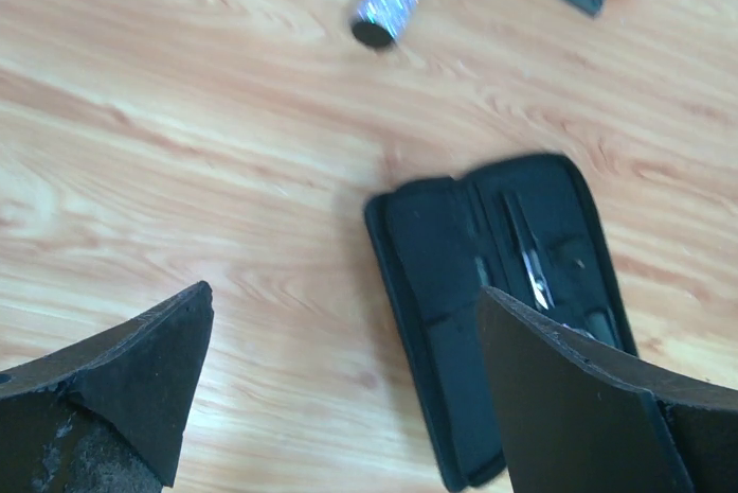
The glittery grey cylinder: how far in front of the fingers, along the direction the hand points? Answer in a sentence. It's 28.1 centimeters.
I need to center on the glittery grey cylinder. Shift left or right? Answer in a sentence. I'm going with right.
Is 10 centimeters more than the distance from the fingertips to the black case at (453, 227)? no
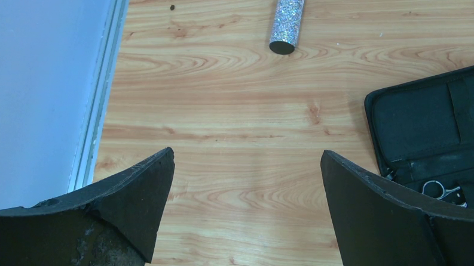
The black case at (432, 115): how far in front of the fingers, along the direction the hand points? Answer in a sentence. It's 12.7 centimeters.
I need to center on the black case at (432, 115). Shift left or right? Answer in a sentence. I'm going with right.
Is 15 centimeters more than the distance from the fingertips to the grey cylinder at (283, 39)? no
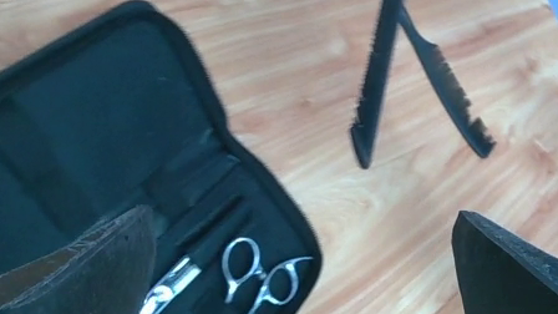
The black case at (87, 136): how far in front of the fingers, along the direction the hand points? Answer in a sentence. It's 11.0 centimeters.
I need to center on the black case. Shift left or right? Answer in a sentence. I'm going with left.
